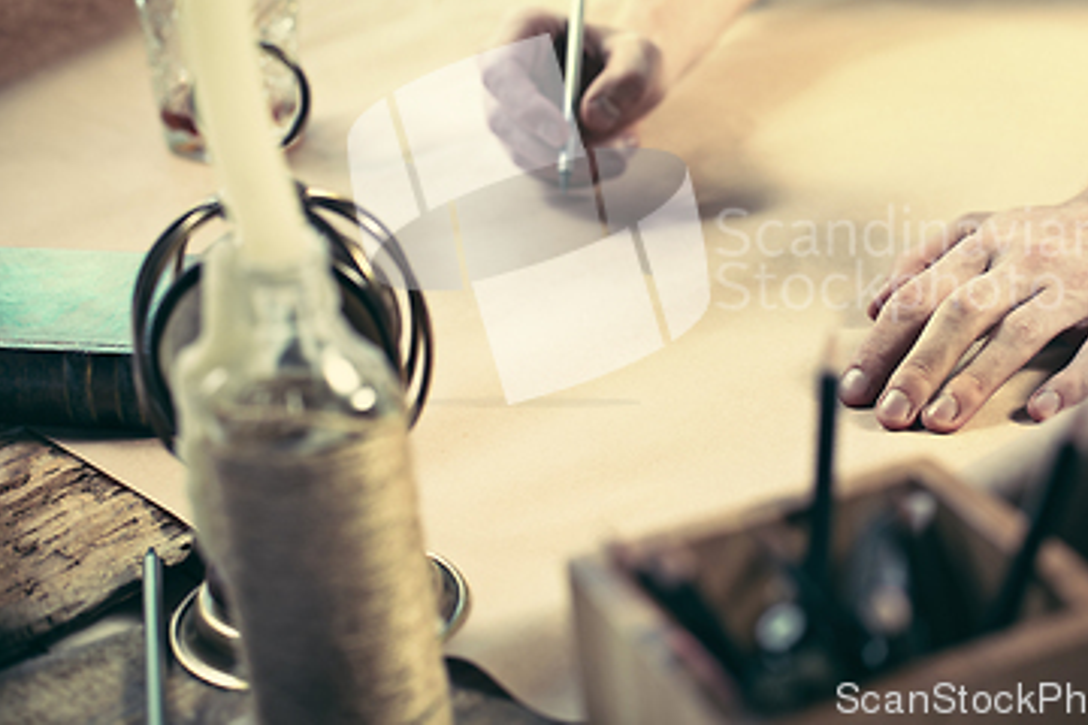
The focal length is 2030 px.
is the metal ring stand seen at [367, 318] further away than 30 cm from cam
yes
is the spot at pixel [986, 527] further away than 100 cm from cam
no
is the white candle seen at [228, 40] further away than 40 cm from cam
yes
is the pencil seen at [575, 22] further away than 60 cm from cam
yes
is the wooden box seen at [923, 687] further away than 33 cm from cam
yes
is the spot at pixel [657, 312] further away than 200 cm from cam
no
